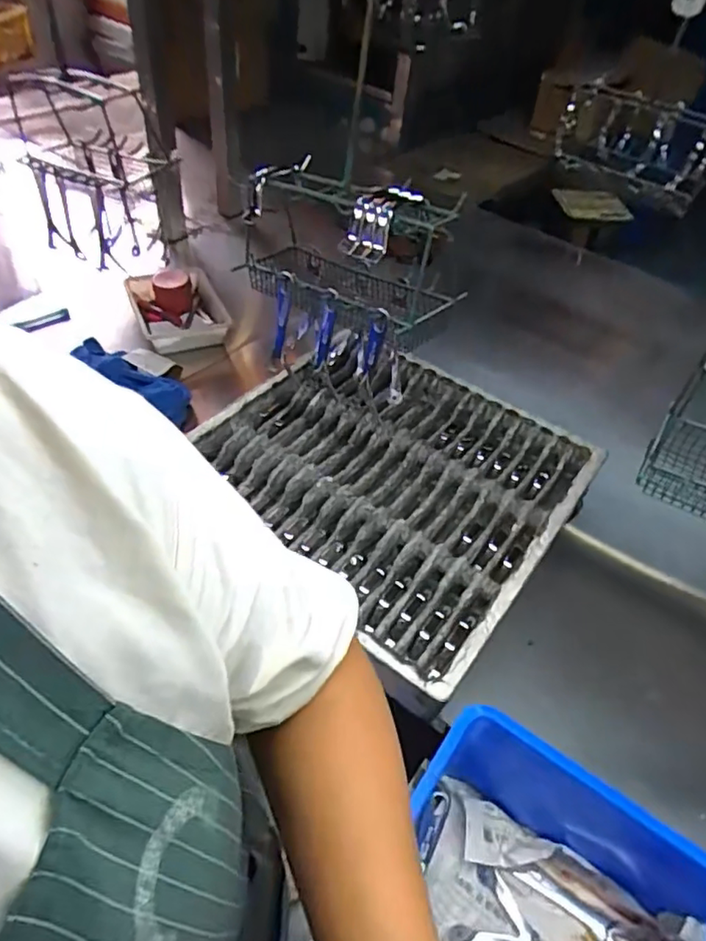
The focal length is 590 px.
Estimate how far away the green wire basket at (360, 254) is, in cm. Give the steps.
Endpoints: (246, 235), (466, 294)
Physical size ≈ 31.0 cm
Size in the image = √((466 − 246)² + (294 − 235)²) = 228 px
Depth = focal length × physical size / size in the image = 590 × 31.0 / 228 = 80.2 cm
